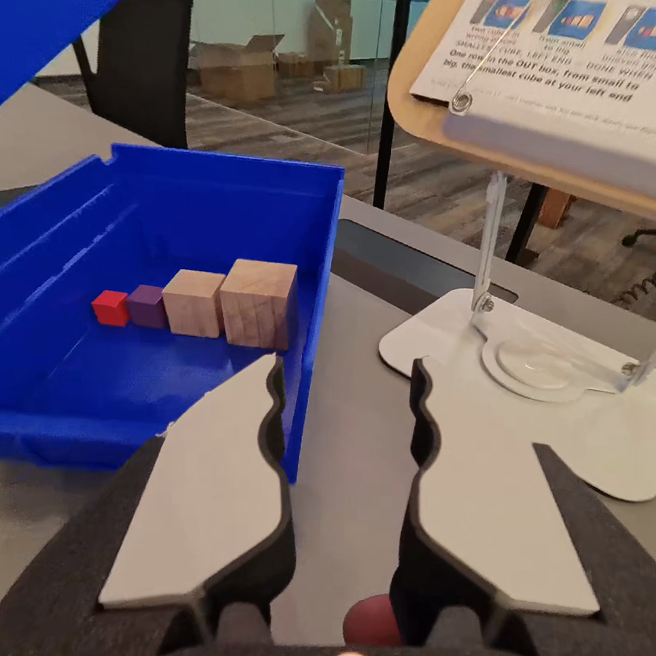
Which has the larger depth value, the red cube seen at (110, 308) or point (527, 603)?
the red cube seen at (110, 308)
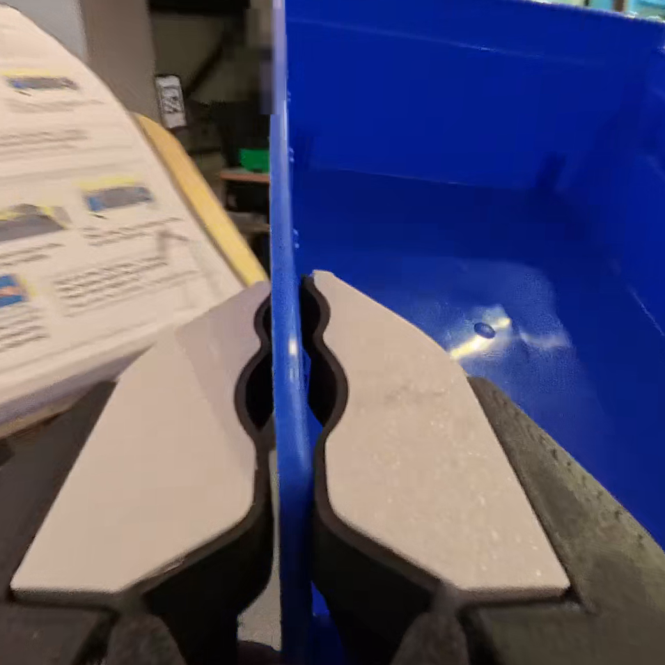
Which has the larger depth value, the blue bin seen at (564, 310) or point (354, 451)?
the blue bin seen at (564, 310)
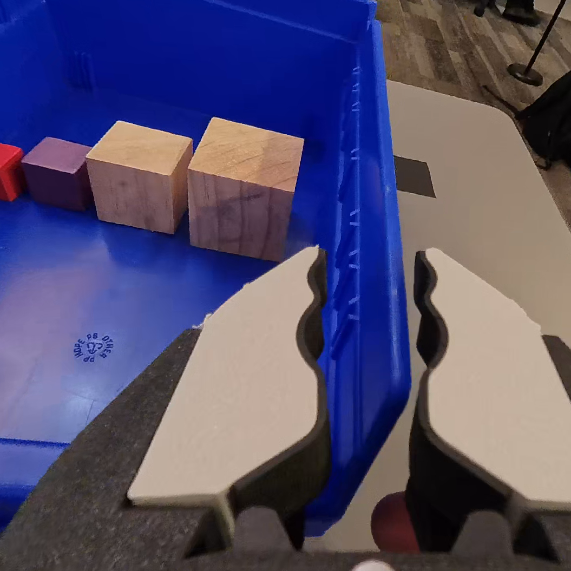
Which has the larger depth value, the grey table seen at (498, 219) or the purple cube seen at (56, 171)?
the grey table
